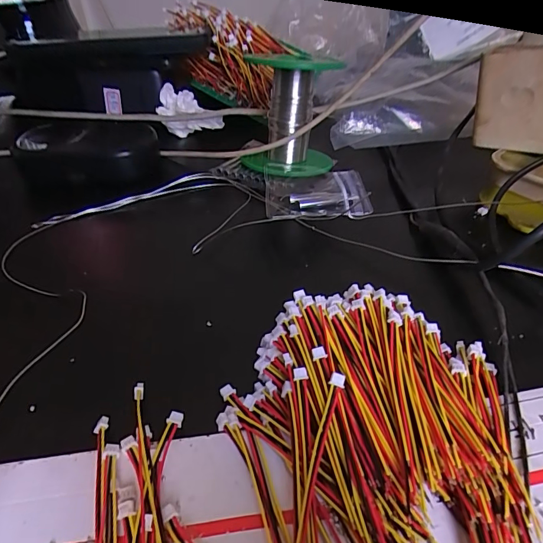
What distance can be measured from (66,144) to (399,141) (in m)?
0.244

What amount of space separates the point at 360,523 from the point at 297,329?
67 millimetres

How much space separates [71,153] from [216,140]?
0.387 ft

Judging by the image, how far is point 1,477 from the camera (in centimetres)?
14.2

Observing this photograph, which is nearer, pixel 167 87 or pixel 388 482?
pixel 388 482

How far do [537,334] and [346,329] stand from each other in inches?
3.55

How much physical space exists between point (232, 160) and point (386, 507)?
0.243 metres

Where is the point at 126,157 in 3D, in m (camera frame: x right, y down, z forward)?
(-0.101, -0.079, 0.288)

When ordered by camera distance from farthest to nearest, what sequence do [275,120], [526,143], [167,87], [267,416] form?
[167,87] > [275,120] > [526,143] > [267,416]

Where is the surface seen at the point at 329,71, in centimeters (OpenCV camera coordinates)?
(4.9, -16.7, 34.7)

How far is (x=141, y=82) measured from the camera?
1.108 feet

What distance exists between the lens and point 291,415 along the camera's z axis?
15.0cm

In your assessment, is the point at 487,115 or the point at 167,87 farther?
the point at 167,87

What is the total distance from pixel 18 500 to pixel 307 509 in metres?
0.095

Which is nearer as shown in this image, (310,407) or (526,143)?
(310,407)

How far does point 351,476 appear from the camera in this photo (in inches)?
5.12

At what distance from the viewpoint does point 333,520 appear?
129 millimetres

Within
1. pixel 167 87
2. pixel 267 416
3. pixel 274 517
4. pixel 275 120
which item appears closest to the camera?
pixel 274 517

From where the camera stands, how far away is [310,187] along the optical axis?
278 millimetres

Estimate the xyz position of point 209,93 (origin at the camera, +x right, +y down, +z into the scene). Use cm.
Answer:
(-5.4, -15.5, 36.0)

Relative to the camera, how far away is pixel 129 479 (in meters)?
0.138

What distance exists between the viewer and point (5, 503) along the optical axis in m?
0.136

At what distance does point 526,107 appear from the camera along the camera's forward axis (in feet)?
0.769
